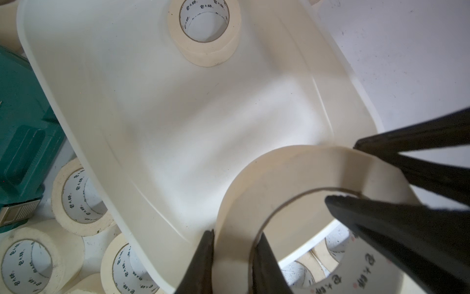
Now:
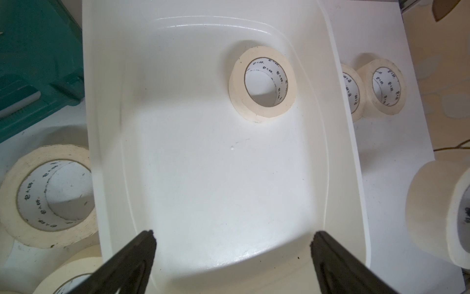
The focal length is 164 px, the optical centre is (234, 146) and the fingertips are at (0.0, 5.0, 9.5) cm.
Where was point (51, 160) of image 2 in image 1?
[71, 173]
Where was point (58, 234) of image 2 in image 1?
[98, 222]
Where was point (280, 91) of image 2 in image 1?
[227, 19]
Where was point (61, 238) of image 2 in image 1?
[101, 224]
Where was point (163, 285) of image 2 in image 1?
[194, 237]
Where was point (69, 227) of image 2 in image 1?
[103, 215]
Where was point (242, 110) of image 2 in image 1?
[196, 58]
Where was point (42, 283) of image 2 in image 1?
[103, 259]
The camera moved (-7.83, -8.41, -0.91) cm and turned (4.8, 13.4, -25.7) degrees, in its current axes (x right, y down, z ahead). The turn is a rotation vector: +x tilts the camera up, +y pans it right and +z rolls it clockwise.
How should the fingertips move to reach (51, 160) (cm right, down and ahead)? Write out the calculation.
Match in image 1: (71, 173)
Lens distortion: small
Without the rotation = (71, 173) rotated by (-4.8, -13.4, 25.7) degrees = (-26, 89)
Shift in x = -26 - 51 = -77 px
Pixels from centre = -26 - 234 = -260 px
Depth = (focal length × move right - pixels from centre × move ahead) / shift = (164 × (-7.83) - (-260) × (-0.91)) / (-77) = (-1284.12 - 236.6) / (-77) = -1520.72 / (-77) = 19.7 cm
Right of the camera ≈ -22.0 cm
Down from the camera ≈ 1.5 cm
From the fingertips = (right, down, depth) - fingertips = (-22.0, 1.5, 19.7) - (0.0, 5.0, 9.5) = (-22.0, -3.5, 10.2) cm
Is that point where the fingertips would close? no
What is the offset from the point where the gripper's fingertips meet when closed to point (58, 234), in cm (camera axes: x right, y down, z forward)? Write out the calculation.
Match in image 1: (98, 222)
Lens distortion: small
Without the rotation = (98, 222) rotated by (-4.8, -13.4, 25.7) degrees = (-24, 164)
Shift in x = -24 - 58 = -82 px
Pixels from centre = -24 - 234 = -258 px
Depth = (focal length × move right - pixels from centre × move ahead) / shift = (164 × (-7.83) - (-258) × (-0.91)) / (-82) = (-1284.12 - 234.78) / (-82) = -1518.9 / (-82) = 18.5 cm
Right of the camera ≈ -19.9 cm
Down from the camera ≈ 9.4 cm
From the fingertips = (right, down, depth) - fingertips = (-19.9, 9.4, 18.5) - (0.0, 5.0, 9.5) = (-19.9, 4.4, 9.0) cm
Is that point where the fingertips would close? no
